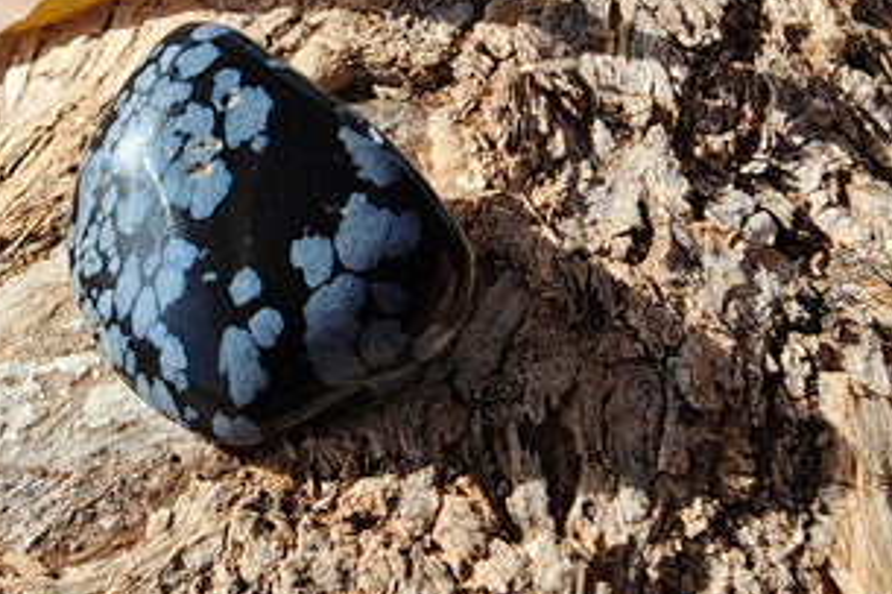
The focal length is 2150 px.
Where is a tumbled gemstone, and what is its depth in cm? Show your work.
Position in the image: (255, 244)
Opposite edges: (112, 103), (393, 376)
Span in pixels = √((393 − 112)² + (376 − 103)²) = 392 px
Physical span ≈ 2.5 cm
Distance from the camera = focal length × physical span ÷ span in pixels = 2150 × 2.5 ÷ 392 = 13.7 cm
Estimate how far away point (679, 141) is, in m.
0.15
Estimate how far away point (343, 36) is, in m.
0.16
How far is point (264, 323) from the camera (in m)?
0.14
